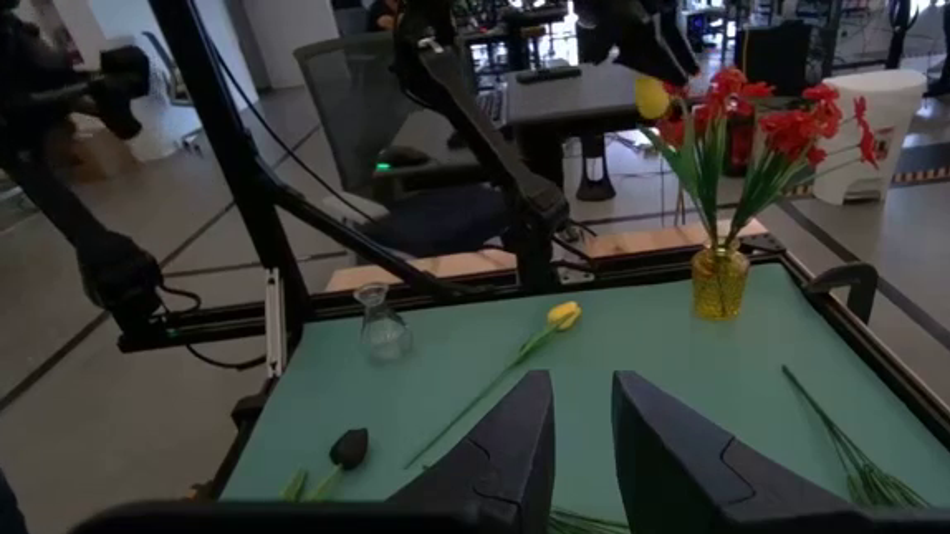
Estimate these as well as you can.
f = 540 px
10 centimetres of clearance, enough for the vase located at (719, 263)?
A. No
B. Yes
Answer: B
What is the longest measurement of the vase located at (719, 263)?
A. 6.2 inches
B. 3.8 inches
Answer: B
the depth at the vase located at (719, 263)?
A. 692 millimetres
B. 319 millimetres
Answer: A
